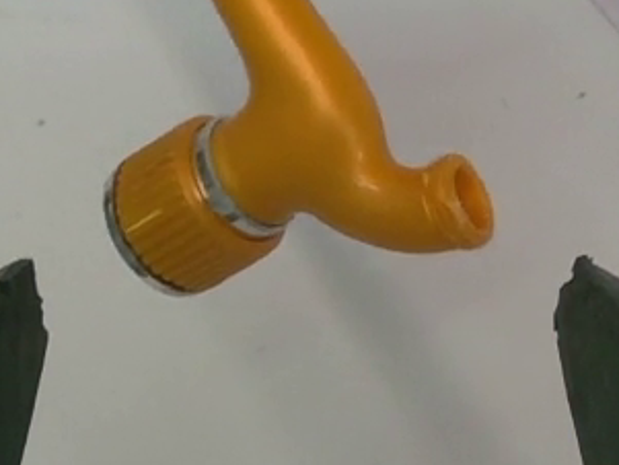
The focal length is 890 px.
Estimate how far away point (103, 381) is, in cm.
38.1
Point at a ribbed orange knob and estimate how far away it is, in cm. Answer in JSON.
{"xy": [186, 249], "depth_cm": 20.1}
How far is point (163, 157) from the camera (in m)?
0.204
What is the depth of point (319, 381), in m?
0.423
